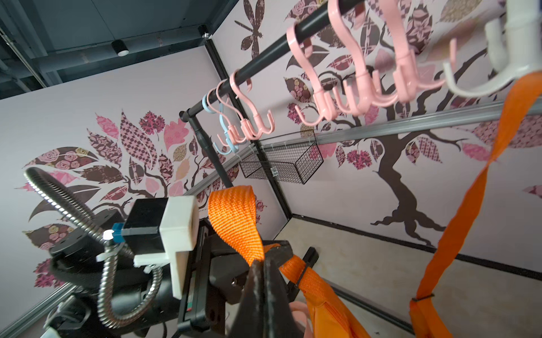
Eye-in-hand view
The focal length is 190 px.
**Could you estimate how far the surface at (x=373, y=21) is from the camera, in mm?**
468

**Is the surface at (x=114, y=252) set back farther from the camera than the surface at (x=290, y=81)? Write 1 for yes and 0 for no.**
0

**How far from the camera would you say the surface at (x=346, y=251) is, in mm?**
747

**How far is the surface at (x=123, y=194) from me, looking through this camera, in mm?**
661

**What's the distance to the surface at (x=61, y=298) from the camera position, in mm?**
546

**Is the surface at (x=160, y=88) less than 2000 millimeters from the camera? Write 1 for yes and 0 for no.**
1

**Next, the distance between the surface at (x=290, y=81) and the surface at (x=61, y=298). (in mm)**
955

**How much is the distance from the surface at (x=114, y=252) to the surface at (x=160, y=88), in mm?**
729

